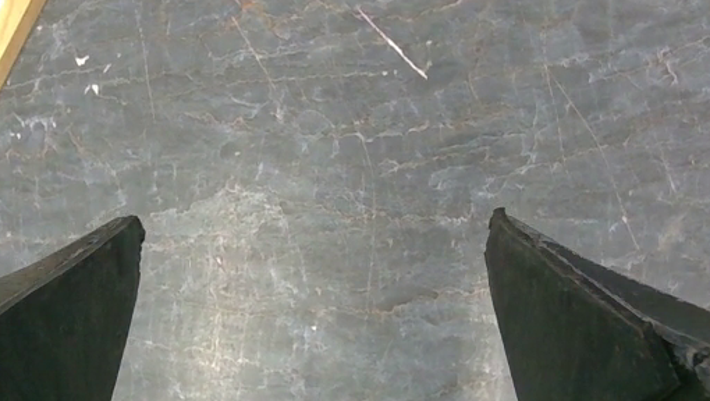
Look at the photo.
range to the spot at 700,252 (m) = 0.371
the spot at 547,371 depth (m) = 0.114
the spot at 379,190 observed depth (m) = 0.399
